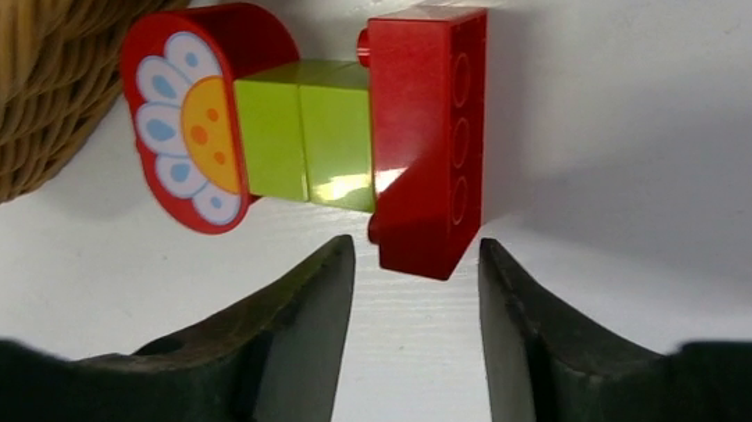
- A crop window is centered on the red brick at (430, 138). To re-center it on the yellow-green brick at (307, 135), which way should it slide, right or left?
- left
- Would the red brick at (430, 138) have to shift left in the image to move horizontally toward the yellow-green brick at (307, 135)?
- yes
